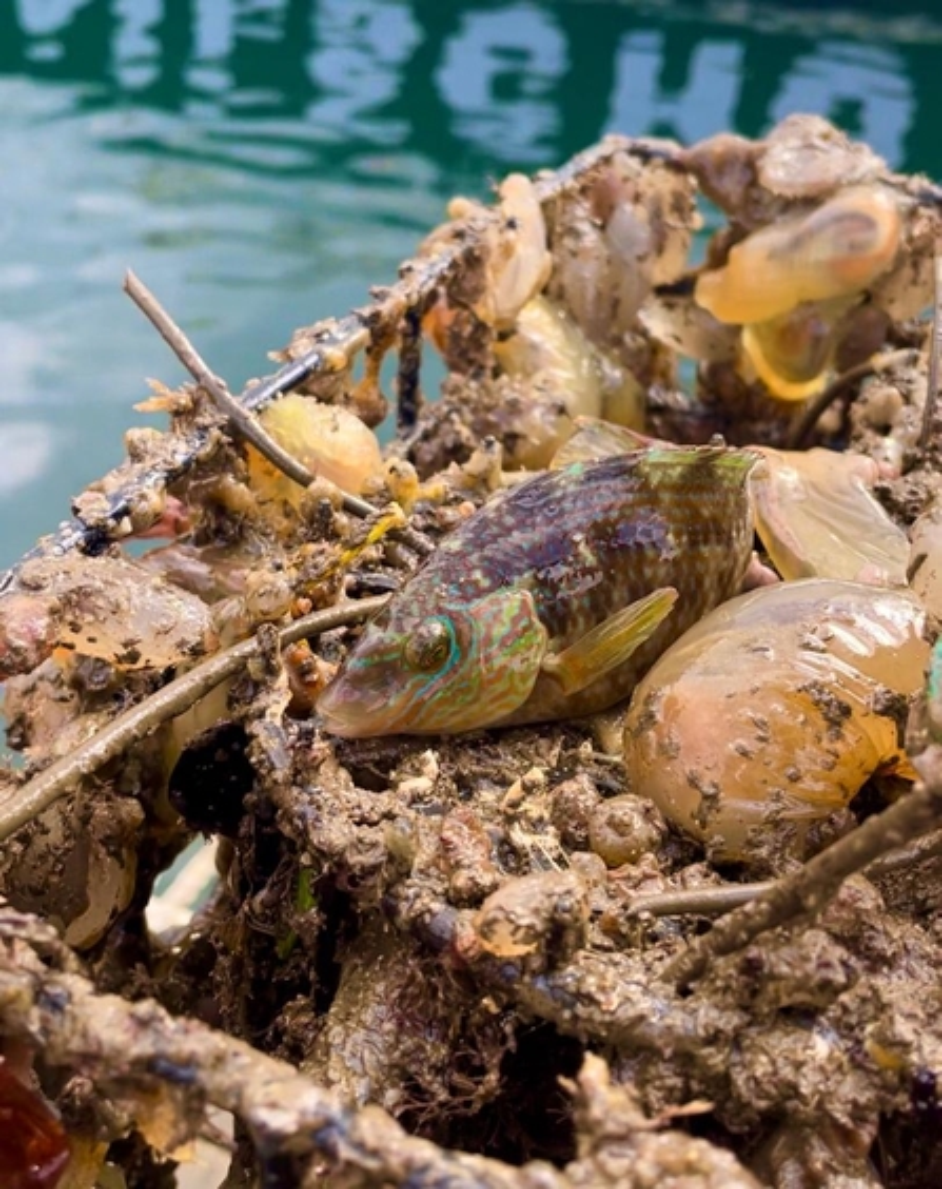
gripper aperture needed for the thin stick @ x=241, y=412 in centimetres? Maybe 0.4 cm.
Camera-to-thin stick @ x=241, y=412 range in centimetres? Approximately 35.3 cm.
